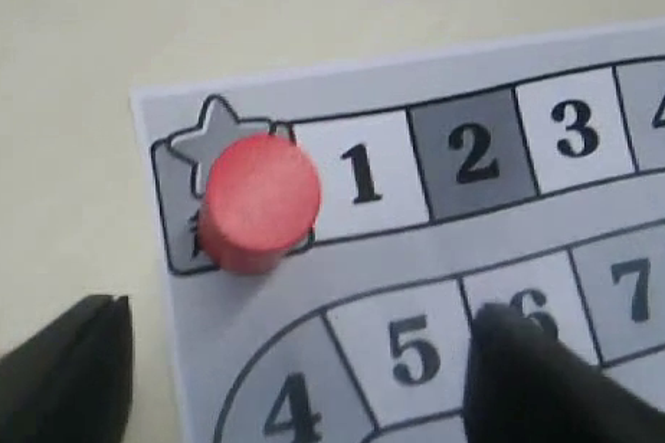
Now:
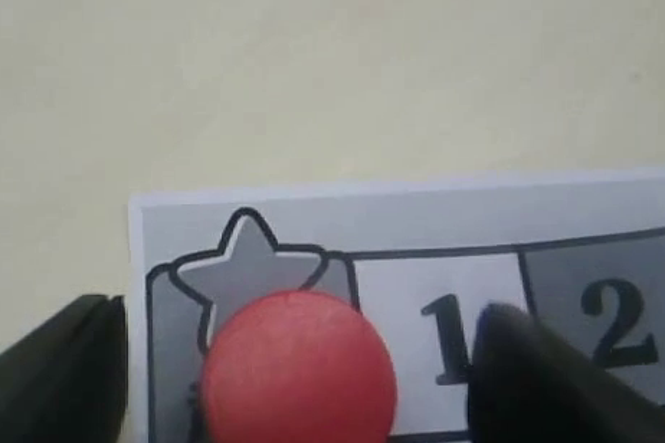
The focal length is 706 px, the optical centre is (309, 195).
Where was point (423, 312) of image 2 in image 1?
[343, 157]
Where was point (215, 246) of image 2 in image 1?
[195, 123]
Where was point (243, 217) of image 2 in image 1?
[213, 101]
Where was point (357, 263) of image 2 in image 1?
[295, 127]
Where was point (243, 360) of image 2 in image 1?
[229, 186]
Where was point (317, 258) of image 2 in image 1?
[267, 126]
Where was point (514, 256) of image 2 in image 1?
[403, 113]
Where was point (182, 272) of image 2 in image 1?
[174, 144]
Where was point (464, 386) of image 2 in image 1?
[372, 203]
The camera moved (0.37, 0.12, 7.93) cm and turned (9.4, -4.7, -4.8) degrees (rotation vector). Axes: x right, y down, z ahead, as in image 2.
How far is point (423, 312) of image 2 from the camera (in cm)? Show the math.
In image 1: (343, 157)
Lens distortion: small
With the camera's turn undone = (343, 157) rotated by (-9.4, 4.7, 4.8) degrees = (400, 279)
Disparity in y = 279 - 312 = -33 px
Pixels from centre = 279 - 195 = 84 px
Depth = (focal length · move down - pixels from centre · move ahead) / disparity = (706 · 0.12 - 84 · 7.93) / (-33) = (84.72 - 666.12) / (-33) = -581.4 / (-33) = 17.6 cm
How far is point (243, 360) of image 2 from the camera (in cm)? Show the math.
In image 1: (229, 186)
Lens distortion: small
With the camera's turn undone = (229, 186) rotated by (-9.4, 4.7, 4.8) degrees = (283, 298)
Disparity in y = 298 - 360 = -62 px
Pixels from centre = 298 - 195 = 103 px
Depth = (focal length · move down - pixels from centre · move ahead) / disparity = (706 · 0.12 - 103 · 7.93) / (-62) = (84.72 - 816.79) / (-62) = -732.07 / (-62) = 11.8 cm
